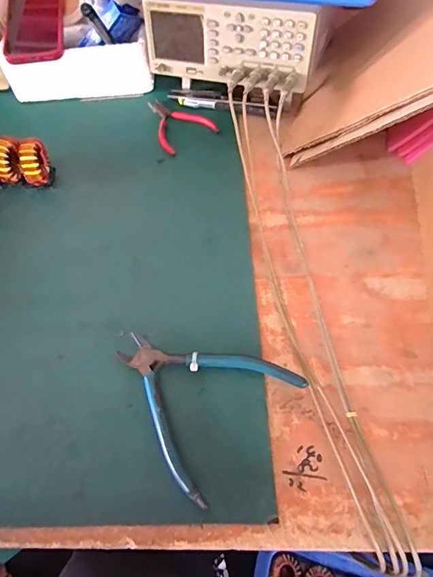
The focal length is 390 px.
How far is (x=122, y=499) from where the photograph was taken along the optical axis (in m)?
0.285

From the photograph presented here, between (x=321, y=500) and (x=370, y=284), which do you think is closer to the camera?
(x=321, y=500)

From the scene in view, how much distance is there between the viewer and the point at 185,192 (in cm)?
46.8

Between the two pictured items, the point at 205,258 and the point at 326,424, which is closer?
the point at 326,424

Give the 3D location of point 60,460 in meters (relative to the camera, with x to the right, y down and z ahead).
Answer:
(-0.121, 0.133, 0.302)

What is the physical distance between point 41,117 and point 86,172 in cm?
16.2

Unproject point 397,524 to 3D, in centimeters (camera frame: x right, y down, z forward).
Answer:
(12.5, 16.2, 26.8)

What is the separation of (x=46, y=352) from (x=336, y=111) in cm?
41.3

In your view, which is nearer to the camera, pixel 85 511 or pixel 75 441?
pixel 85 511

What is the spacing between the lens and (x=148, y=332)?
1.194 feet

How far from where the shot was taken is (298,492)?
0.284 meters

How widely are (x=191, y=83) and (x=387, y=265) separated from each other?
1.297ft

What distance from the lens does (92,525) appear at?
27.6 cm

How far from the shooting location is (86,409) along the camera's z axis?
324 millimetres

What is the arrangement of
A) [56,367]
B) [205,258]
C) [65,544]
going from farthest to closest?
[205,258]
[56,367]
[65,544]

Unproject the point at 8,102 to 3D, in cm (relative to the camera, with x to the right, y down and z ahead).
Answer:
(-31.5, -28.2, 59.0)

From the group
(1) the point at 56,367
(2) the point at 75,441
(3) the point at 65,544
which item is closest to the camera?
(3) the point at 65,544

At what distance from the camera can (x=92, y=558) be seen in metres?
0.281

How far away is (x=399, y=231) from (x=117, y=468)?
357 mm

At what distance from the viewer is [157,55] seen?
1.654 ft

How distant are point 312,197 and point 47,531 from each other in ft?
1.311

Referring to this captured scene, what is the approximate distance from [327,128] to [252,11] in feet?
0.501

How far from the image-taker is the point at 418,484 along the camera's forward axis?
28.2cm
